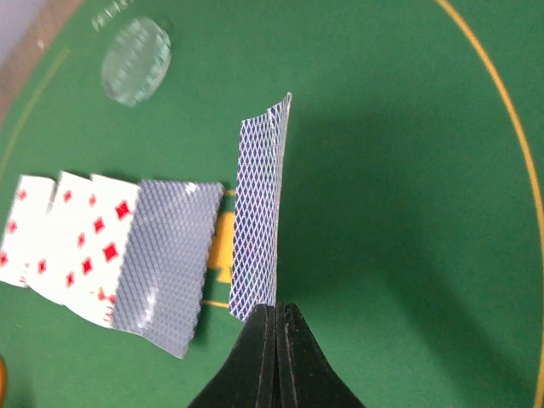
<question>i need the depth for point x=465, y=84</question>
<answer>12.2 centimeters.</answer>
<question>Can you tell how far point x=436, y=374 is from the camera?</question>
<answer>10.8 centimeters.</answer>
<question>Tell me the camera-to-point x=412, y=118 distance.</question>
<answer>12.9 centimeters.</answer>
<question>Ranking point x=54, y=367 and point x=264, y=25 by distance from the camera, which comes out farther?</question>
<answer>Point x=54, y=367.</answer>
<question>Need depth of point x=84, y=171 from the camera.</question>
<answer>24.3 centimeters.</answer>
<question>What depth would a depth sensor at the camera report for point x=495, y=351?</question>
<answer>10.2 centimeters.</answer>
